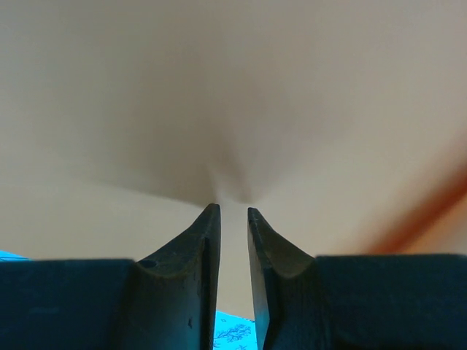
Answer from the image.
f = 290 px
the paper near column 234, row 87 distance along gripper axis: 3 centimetres.
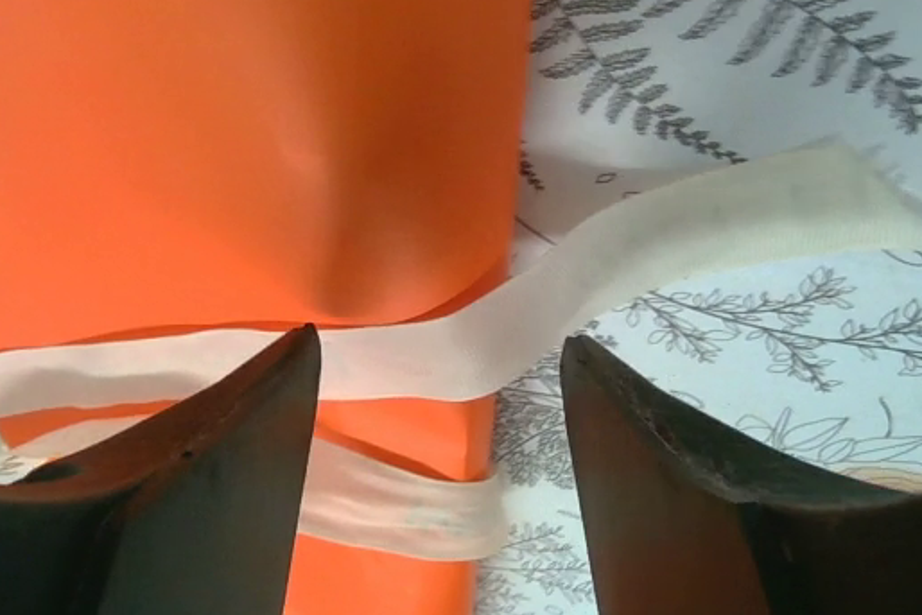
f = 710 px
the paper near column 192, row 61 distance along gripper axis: 3 centimetres.
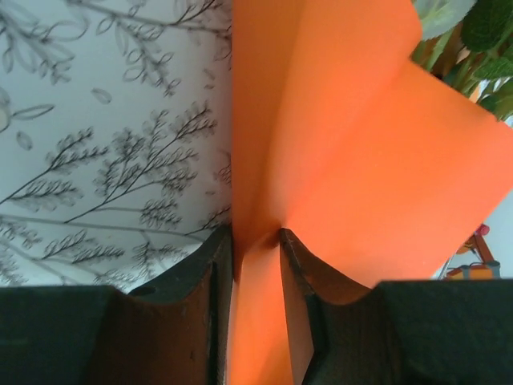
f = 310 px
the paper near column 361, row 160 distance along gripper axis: 5 centimetres.
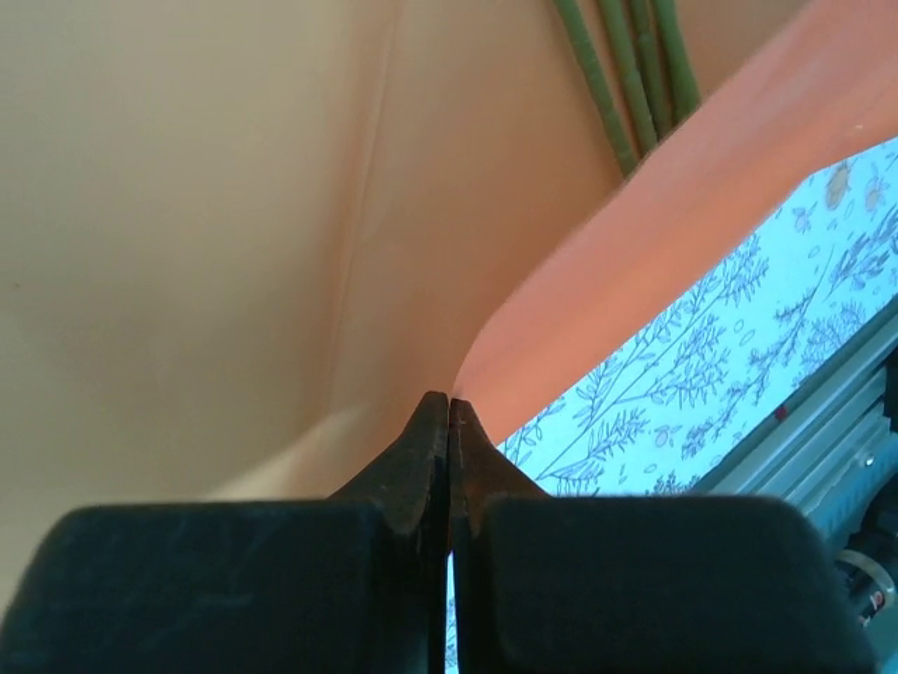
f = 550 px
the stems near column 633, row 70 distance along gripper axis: 9 centimetres.
